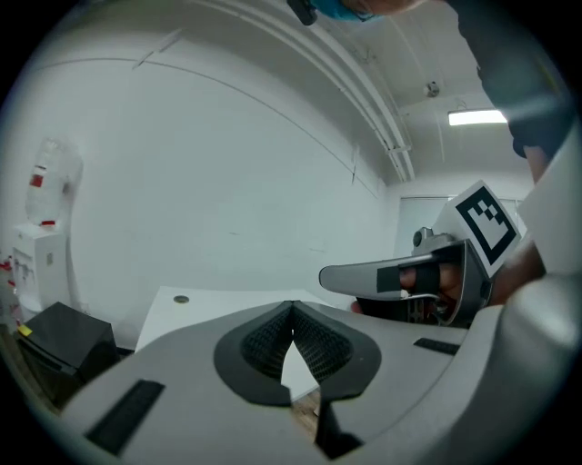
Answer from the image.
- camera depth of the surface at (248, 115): 0.82m
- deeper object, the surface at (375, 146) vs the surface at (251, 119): the surface at (375, 146)
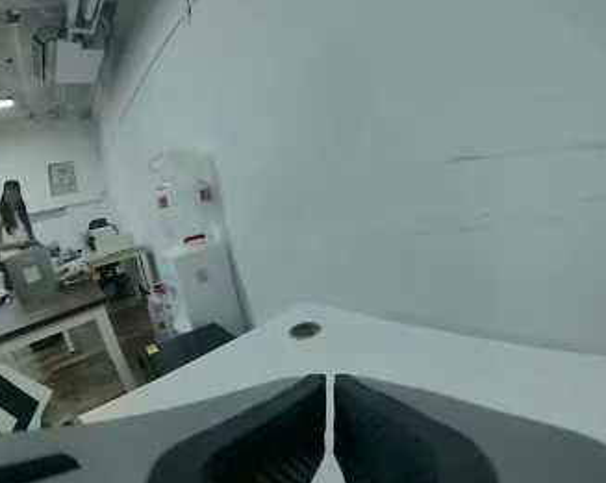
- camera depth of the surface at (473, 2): 0.42m
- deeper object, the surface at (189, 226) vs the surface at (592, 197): the surface at (189, 226)
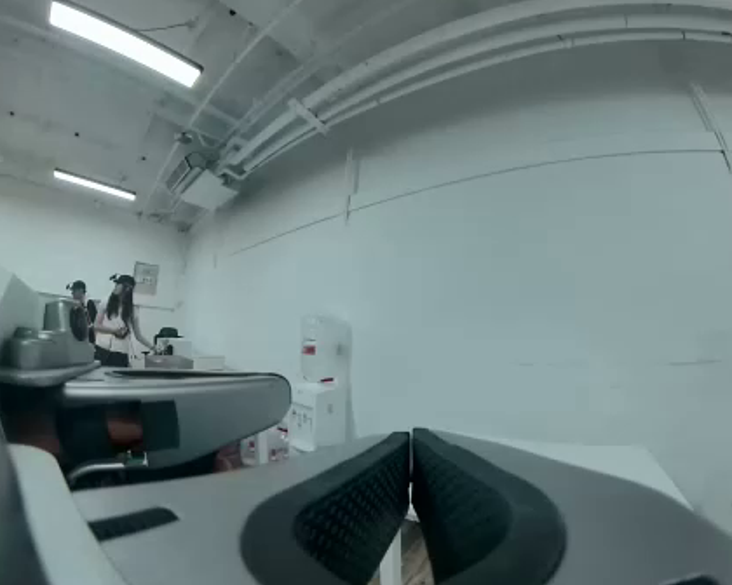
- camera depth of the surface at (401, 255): 1.66m
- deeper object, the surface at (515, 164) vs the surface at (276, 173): the surface at (276, 173)
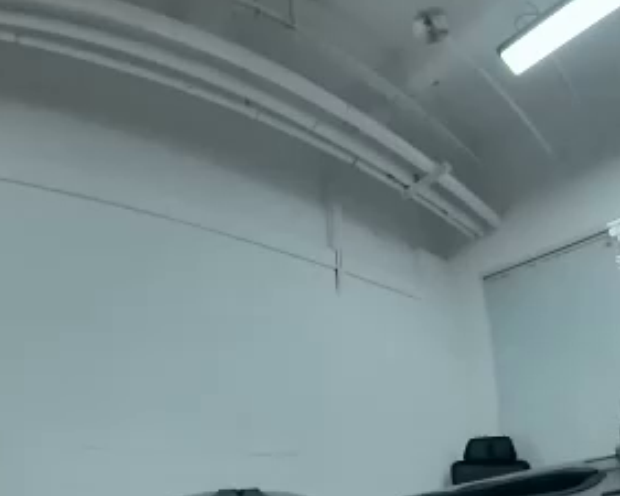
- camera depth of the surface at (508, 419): 2.09m
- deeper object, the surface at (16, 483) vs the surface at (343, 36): the surface at (343, 36)
